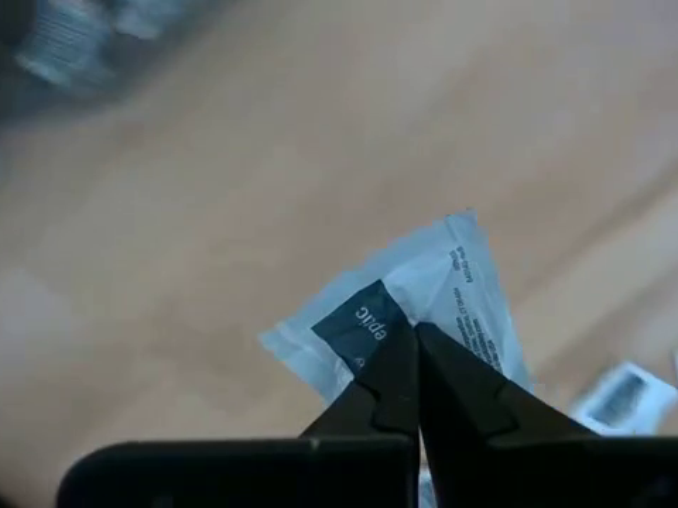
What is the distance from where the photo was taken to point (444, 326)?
105 millimetres

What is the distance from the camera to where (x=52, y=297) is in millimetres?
237

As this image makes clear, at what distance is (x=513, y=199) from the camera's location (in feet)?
0.740

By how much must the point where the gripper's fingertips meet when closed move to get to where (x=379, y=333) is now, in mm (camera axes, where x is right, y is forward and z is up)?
(-7, 1, 1)

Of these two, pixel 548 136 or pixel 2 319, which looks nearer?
pixel 548 136

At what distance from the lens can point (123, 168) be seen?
21.9 centimetres

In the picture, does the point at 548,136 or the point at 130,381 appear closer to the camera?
the point at 548,136

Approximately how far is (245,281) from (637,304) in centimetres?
21.5

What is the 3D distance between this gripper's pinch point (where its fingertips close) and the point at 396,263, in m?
0.018

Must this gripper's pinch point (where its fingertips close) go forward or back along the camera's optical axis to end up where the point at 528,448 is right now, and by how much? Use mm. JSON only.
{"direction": "back", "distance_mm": 64}

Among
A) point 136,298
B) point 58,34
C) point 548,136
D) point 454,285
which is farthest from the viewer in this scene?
point 136,298

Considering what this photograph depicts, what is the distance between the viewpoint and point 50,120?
0.696ft

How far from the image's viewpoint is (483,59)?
207mm

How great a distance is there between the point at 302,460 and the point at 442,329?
75 millimetres

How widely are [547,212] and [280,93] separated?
144 mm

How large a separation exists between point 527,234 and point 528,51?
88mm

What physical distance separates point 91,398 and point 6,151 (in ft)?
0.433

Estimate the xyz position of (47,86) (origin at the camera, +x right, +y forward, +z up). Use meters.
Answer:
(-0.127, 0.207, 0.073)

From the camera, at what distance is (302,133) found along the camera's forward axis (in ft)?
0.706

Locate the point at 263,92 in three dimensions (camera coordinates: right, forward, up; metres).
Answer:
(-0.034, 0.210, 0.073)

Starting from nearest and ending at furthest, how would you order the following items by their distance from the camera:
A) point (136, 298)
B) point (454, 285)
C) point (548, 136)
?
point (454, 285)
point (548, 136)
point (136, 298)

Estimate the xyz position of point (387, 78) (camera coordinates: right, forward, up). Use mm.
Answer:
(23, 209, 80)

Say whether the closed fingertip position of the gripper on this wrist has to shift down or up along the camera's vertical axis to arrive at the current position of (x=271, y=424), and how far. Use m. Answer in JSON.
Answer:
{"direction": "down", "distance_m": 0.077}

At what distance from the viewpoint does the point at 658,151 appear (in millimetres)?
220

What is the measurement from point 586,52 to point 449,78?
66mm

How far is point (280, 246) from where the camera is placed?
0.231 m

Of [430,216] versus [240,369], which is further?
[240,369]
